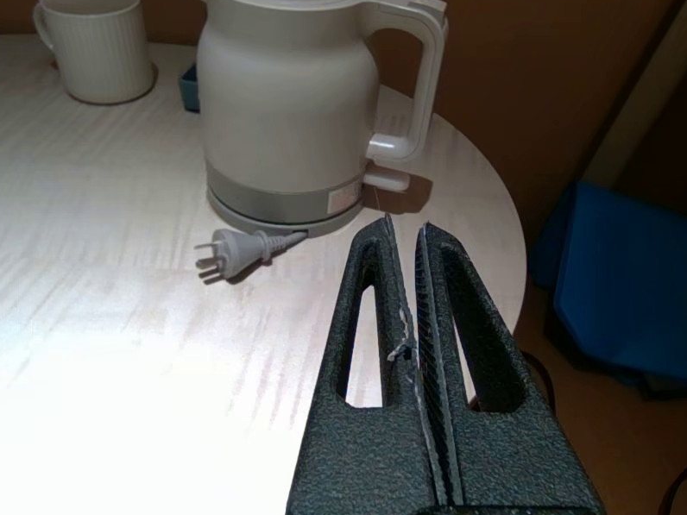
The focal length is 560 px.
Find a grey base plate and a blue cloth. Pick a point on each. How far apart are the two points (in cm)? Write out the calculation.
Grey base plate: pixel (325, 229), depth ≈ 45.3 cm
Blue cloth: pixel (652, 276), depth ≈ 73.6 cm
Difference in the image plane ≈ 41.4 cm
Depth difference = 73.6 - 45.3 = 28.3 cm
Straight-line distance = sqrt(difference in the image plane^2 + depth difference^2) = sqrt(41.4^2 + 28.3^2) = 50.1 cm
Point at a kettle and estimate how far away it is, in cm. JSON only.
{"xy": [299, 9], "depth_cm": 33.2}
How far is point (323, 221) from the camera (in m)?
0.45
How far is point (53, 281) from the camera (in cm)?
40.7
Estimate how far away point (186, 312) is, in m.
0.40
